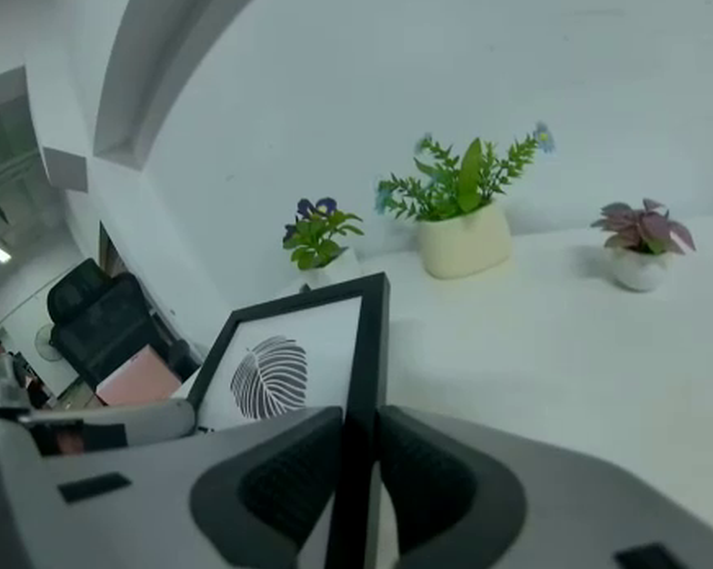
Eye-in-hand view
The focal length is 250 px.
**What is the Euclidean distance between pixel (280, 201) and pixel (406, 125)? Report lengths in cm. Tell me briefly.**
The distance separating pixel (280, 201) and pixel (406, 125) is roughly 33.8 cm.

**In this picture, how far from the camera is pixel (568, 255)? Report lengths in cm. Tell me briefly.**
By my estimate, pixel (568, 255) is 25.0 cm from the camera.

**Pixel (483, 249) is how far from the camera? Report lengths in cm. Tell me briefly.**
The distance between the lens and pixel (483, 249) is 29.1 cm.

